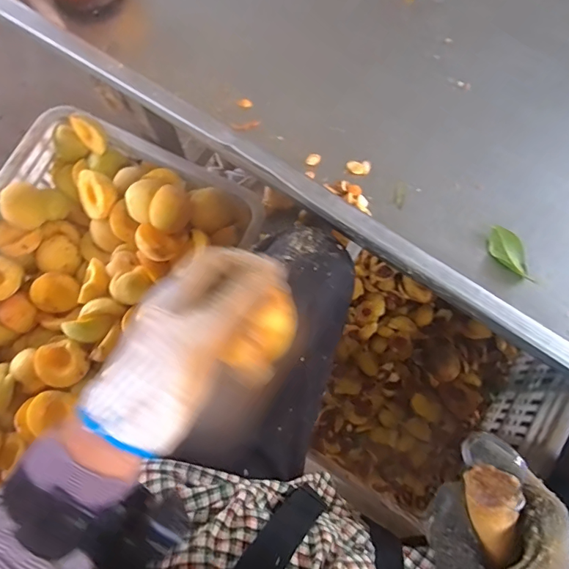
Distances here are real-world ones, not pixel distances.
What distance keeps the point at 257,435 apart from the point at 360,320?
34.0cm

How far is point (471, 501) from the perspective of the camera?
0.694 ft

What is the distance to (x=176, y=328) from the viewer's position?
248mm

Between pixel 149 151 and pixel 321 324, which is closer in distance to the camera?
pixel 321 324

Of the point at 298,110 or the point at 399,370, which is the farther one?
the point at 399,370

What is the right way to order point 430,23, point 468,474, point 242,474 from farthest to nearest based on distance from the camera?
1. point 430,23
2. point 242,474
3. point 468,474

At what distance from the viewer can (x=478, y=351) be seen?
67.2 centimetres

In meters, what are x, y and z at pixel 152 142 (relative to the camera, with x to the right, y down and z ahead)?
(-0.187, -0.201, 0.617)

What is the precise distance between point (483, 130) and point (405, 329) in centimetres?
30.2

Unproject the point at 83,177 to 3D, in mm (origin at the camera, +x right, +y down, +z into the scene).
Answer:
(-262, -141, 570)

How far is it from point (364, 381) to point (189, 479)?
1.257 ft

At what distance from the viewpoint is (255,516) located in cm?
34.8

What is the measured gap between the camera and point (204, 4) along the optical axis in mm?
544

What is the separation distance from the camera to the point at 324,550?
34.0cm

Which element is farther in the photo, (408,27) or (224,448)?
(408,27)

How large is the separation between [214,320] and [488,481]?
0.16 meters

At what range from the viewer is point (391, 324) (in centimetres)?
68.1

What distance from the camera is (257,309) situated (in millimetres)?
263

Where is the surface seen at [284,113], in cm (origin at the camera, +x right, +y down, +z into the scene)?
(0.0, -21.4, 54.4)

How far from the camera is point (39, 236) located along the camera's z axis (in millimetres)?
601

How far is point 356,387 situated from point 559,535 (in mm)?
490

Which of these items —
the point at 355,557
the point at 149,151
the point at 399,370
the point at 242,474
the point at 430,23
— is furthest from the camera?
the point at 399,370

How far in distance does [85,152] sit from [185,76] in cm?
20.3
